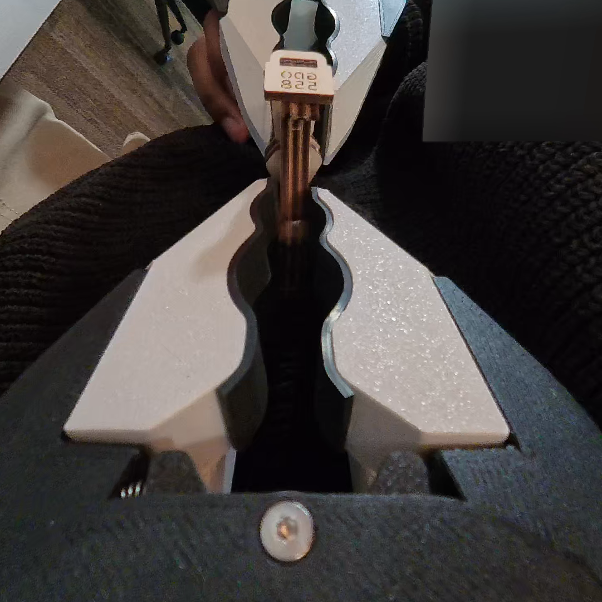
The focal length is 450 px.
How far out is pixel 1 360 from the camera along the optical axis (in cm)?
14.7

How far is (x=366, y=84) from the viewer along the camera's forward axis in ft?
0.527

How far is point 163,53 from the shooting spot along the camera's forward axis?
71.97 inches

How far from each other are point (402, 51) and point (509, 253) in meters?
0.193

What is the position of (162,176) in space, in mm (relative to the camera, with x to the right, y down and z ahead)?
(-63, -59, 198)

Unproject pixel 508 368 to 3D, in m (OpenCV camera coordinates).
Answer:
(0.034, 0.010, 0.077)

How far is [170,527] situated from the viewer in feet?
0.182

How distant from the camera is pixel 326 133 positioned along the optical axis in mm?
144

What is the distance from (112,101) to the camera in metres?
1.444

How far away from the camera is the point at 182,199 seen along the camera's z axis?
192 millimetres

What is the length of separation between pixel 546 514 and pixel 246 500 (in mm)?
37

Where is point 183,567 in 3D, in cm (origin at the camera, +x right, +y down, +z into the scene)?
(-1.2, 2.7, 5.3)

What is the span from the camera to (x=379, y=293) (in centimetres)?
9.0

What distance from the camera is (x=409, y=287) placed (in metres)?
0.091
